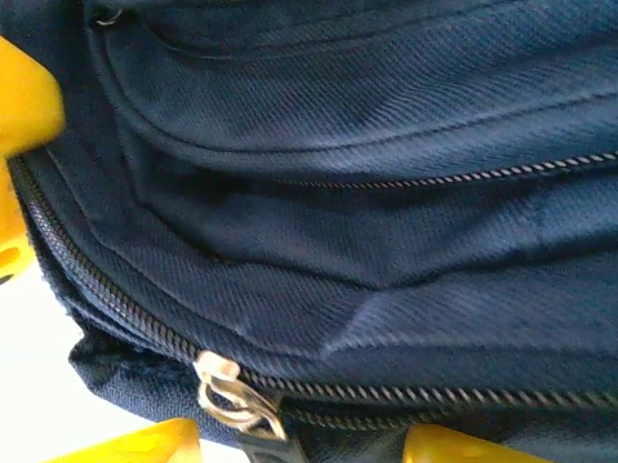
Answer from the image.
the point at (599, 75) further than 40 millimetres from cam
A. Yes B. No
A.
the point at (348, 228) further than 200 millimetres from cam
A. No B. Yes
A.
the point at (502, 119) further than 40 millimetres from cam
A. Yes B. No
A.
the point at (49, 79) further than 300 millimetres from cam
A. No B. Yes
A.
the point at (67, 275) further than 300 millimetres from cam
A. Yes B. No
B.
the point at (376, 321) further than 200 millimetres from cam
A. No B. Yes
A.
